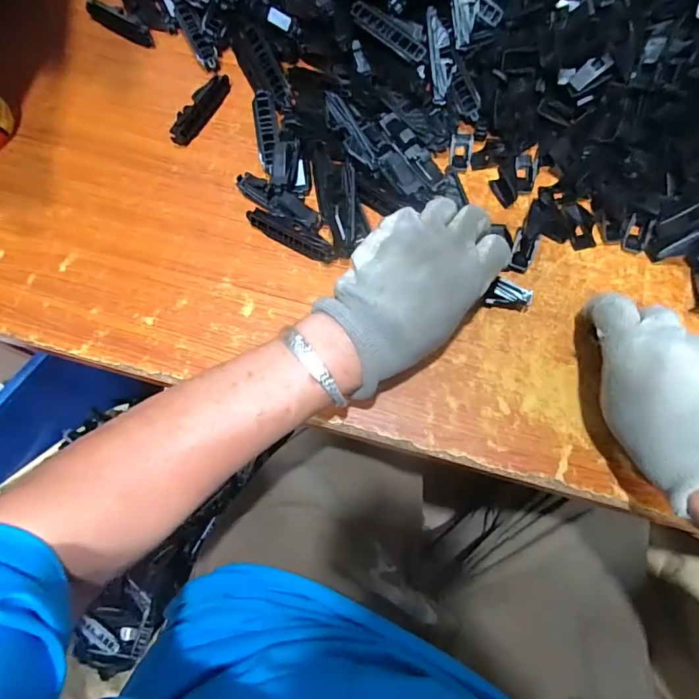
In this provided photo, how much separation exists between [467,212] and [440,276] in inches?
2.17

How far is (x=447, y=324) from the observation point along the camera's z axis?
11.49 inches

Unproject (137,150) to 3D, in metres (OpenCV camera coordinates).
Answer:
(-0.193, -0.182, 0.418)

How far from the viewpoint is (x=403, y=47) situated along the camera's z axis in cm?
38.9

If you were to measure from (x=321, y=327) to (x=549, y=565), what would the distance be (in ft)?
1.084

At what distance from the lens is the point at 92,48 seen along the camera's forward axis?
1.488 feet

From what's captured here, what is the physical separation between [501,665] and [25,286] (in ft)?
1.625

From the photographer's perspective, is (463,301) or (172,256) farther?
(172,256)

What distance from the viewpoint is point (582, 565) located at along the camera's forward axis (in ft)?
1.409

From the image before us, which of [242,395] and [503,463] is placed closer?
[242,395]

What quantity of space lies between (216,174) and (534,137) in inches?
11.07

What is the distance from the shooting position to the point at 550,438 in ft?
1.075

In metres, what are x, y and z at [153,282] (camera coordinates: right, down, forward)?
(-0.160, -0.055, 0.374)

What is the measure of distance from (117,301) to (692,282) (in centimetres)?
45.7

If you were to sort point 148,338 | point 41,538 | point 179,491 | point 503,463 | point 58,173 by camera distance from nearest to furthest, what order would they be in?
point 41,538
point 179,491
point 503,463
point 148,338
point 58,173

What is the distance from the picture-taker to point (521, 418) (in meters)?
0.333

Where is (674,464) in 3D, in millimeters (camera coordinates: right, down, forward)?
(185, 65, 260)

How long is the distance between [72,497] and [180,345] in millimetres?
146

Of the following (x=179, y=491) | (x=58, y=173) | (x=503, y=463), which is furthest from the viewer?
(x=58, y=173)

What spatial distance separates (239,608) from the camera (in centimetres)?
36.0

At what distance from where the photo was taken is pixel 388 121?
1.254 feet

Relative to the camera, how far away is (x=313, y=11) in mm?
374

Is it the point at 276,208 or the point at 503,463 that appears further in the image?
the point at 276,208
